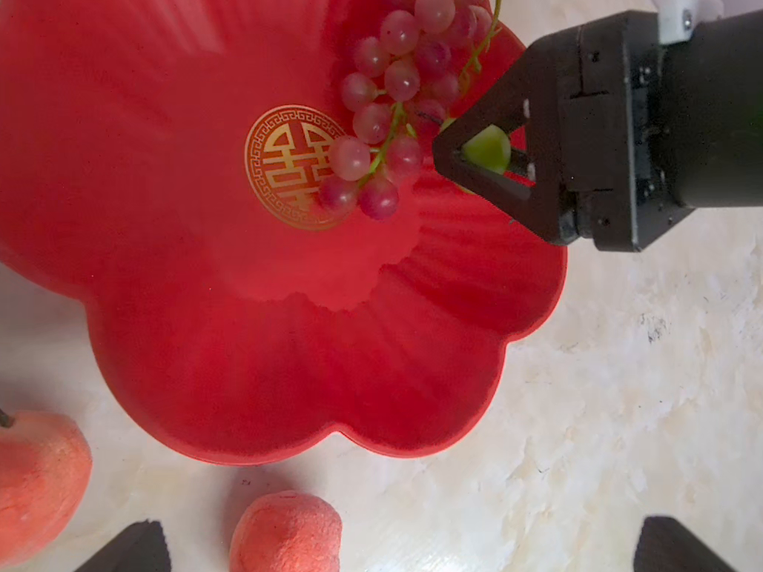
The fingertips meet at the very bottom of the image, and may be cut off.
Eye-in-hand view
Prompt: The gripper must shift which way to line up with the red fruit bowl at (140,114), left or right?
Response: Left

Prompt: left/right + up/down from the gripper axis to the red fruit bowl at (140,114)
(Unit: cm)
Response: 10.2 cm to the left; 4.9 cm up

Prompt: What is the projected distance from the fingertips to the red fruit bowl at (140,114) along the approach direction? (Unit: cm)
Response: Roughly 14.6 cm

